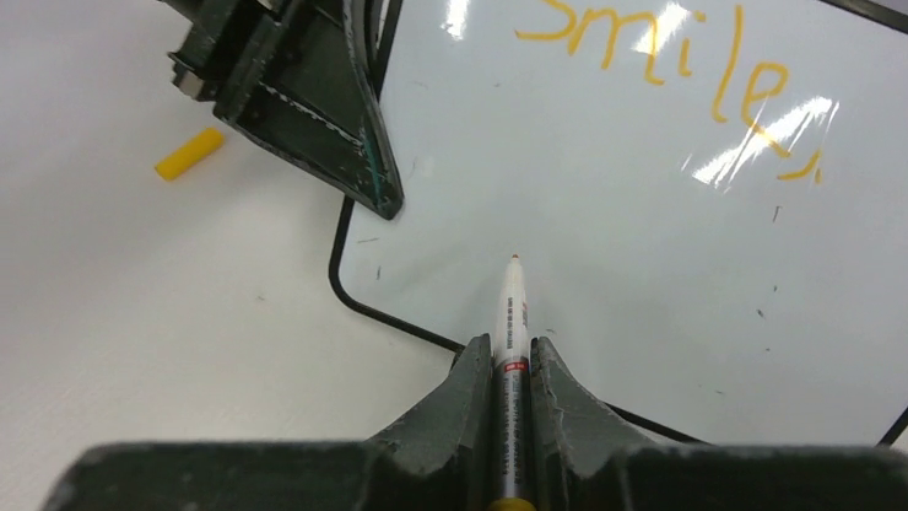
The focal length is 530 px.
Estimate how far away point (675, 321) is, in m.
0.261
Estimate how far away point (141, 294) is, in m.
0.282
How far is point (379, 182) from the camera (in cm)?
25.3
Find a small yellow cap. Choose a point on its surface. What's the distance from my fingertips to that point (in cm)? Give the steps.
Where the fingertips would meet: pixel (511, 346), depth ~ 15.0 cm
Small yellow cap: pixel (190, 154), depth ~ 32.4 cm
Ahead = object depth - fingertip depth = 32.4 - 15.0 = 17.4 cm
Right of the fingertips ~ -19.9 cm
Down from the fingertips ~ -9.8 cm
Total distance = sqrt(ahead**2 + right**2 + down**2) = sqrt(17.4**2 + (-19.9)**2 + (-9.8)**2) = 28.2 cm
